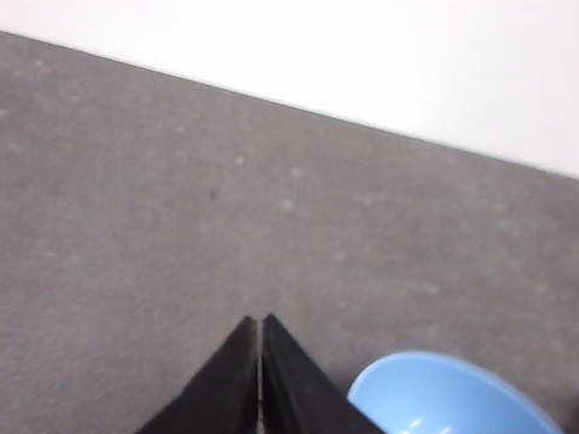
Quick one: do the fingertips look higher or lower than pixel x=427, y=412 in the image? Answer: Higher
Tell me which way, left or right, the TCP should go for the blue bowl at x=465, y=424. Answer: Right
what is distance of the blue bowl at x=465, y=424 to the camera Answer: 33.3 cm
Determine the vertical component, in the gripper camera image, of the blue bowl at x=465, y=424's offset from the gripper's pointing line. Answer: Down 17.2 cm
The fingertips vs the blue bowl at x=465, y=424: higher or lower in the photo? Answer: Higher
